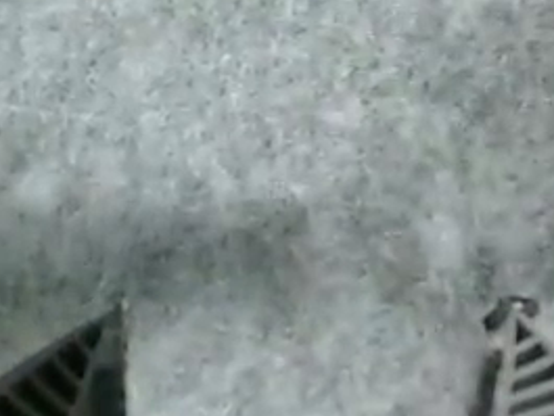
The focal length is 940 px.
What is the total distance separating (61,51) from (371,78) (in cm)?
5.3

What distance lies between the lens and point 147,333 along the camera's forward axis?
15.0 cm

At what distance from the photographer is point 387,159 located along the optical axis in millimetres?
162

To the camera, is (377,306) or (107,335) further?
(377,306)

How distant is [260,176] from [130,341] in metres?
0.035

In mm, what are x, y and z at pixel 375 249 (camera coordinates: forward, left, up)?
(159, -16, -7)

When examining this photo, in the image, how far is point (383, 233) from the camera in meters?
0.160

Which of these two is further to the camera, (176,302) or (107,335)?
(176,302)

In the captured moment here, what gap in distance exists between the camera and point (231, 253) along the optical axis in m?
0.155

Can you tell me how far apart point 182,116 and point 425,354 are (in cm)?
5.6

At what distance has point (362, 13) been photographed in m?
0.166

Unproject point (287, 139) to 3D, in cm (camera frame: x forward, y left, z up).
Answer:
(16.0, -0.2, 1.2)

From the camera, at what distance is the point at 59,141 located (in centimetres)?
15.2

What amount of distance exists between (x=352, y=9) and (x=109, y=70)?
4.4cm

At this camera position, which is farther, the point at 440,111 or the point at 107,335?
the point at 440,111

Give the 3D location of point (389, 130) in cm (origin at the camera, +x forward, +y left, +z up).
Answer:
(16.3, -1.9, 1.3)

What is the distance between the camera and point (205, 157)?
156mm

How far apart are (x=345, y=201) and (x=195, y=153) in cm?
2.6

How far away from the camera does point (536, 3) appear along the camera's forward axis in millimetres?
173

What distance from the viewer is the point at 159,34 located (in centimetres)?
15.8
